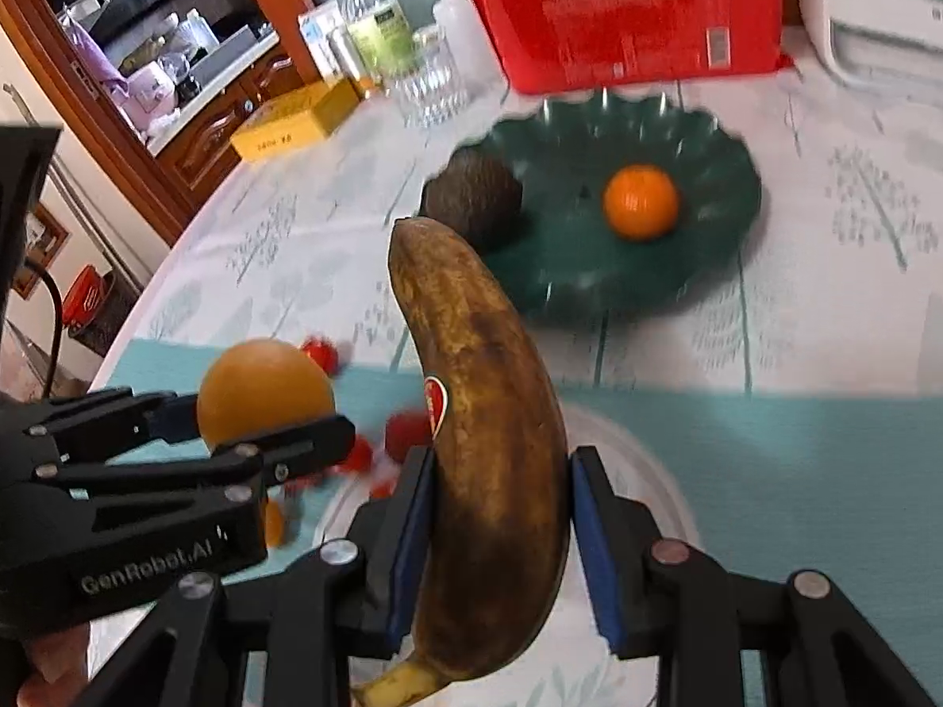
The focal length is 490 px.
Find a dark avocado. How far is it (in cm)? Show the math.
Pixel: (473, 196)
Edge pixels: (438, 173), (519, 223)
Size in the image = sqrt((519 - 438)**2 + (223 - 173)**2) = 95 px
Real size ~ 6.2 cm
Depth = focal length * real size / size in the image = 490 * 6.2 / 95 = 32.0 cm
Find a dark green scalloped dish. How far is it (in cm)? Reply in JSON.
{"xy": [707, 184], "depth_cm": 29.8}
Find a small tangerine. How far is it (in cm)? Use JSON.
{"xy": [641, 201], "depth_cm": 27.0}
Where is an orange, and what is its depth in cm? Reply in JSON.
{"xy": [267, 394], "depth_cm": 15.0}
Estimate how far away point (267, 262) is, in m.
0.43
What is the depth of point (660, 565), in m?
0.07
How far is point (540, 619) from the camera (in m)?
0.10
